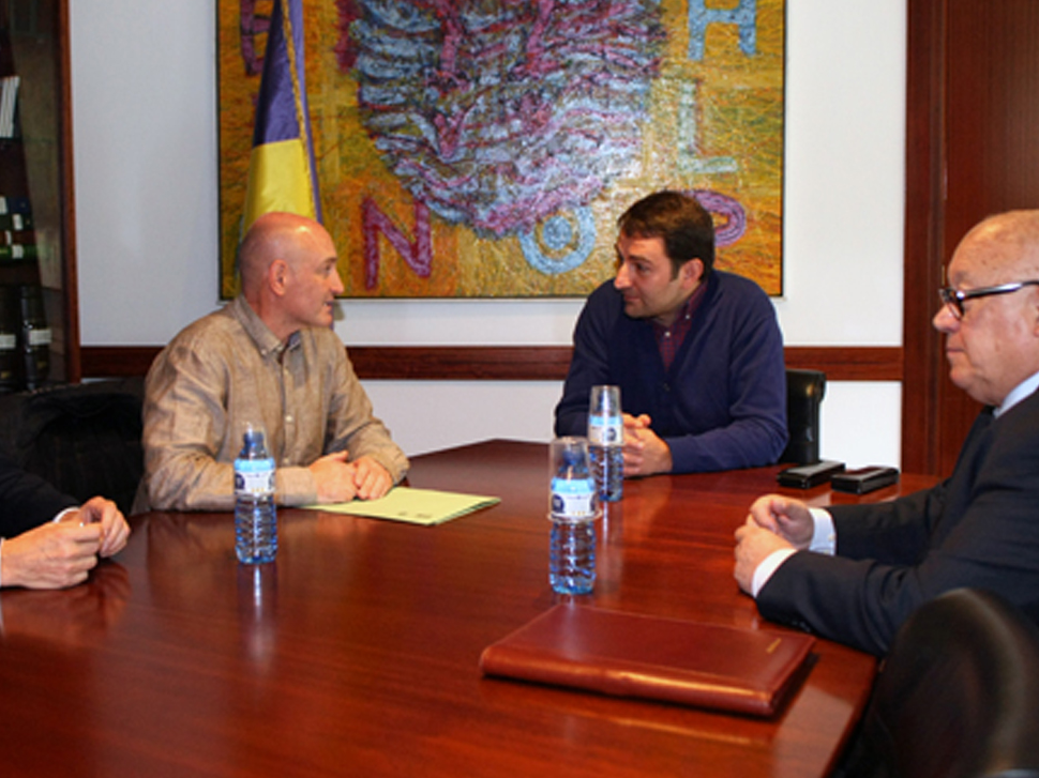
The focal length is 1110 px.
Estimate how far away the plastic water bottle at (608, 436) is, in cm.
234.2
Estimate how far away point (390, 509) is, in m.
2.250
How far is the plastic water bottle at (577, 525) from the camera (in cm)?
167.3
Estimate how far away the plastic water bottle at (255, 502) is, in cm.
184.2
